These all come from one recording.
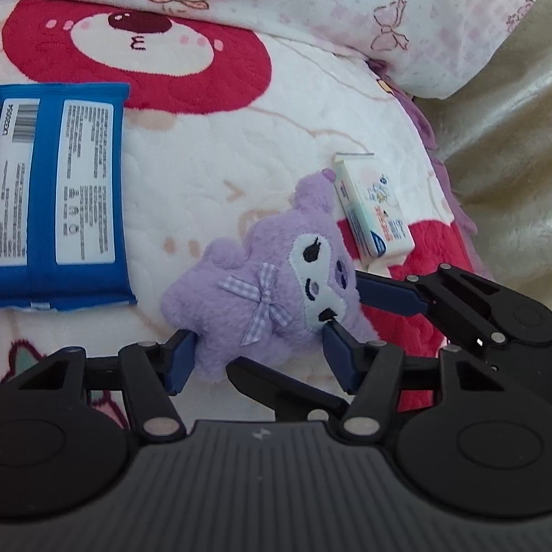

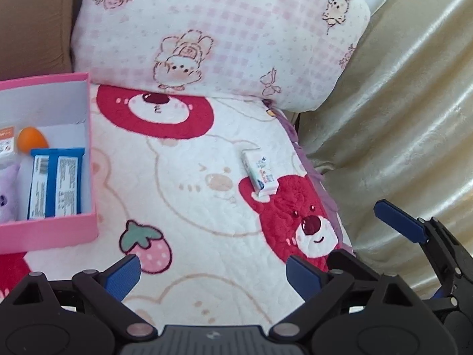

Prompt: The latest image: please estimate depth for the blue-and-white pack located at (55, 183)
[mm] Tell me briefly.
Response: Roughly 286 millimetres from the viewpoint.

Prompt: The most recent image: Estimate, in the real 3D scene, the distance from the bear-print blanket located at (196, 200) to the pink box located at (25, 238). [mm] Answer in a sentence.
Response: It comes to 247 millimetres.

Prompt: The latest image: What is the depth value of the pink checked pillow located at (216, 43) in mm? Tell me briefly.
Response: 385 millimetres.

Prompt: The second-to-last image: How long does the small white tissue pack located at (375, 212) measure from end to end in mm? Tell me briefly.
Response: About 87 millimetres.

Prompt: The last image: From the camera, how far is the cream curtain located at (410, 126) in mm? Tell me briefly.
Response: Close to 498 millimetres.

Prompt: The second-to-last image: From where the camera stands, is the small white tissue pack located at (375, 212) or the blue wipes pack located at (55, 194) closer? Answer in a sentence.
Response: The blue wipes pack is in front.

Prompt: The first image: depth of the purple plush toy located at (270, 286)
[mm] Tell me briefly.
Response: 141 millimetres.

